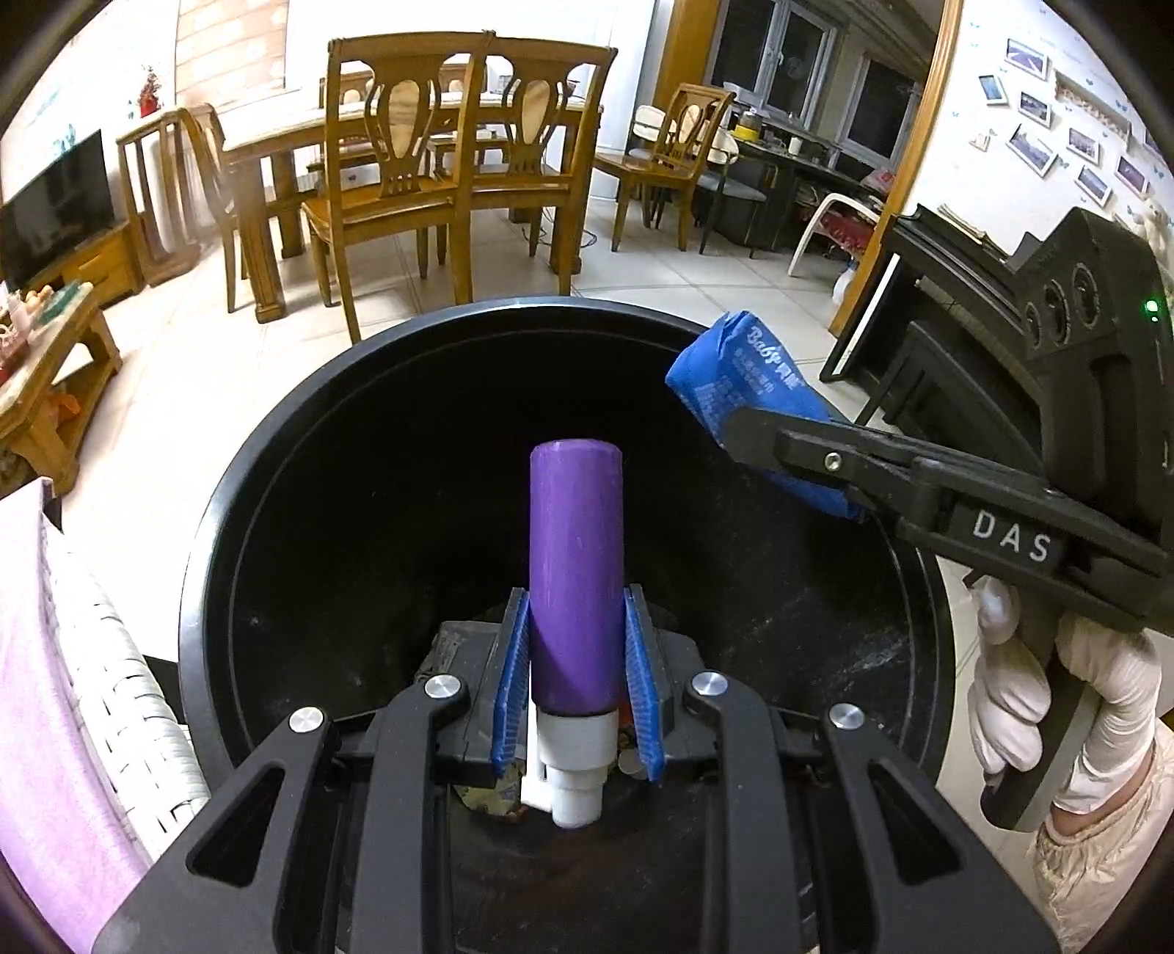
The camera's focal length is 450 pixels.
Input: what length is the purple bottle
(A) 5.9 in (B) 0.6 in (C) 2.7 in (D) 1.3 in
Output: C
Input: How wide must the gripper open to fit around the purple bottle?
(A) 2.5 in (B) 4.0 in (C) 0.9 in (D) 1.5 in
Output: C
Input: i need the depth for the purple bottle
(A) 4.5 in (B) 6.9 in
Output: A
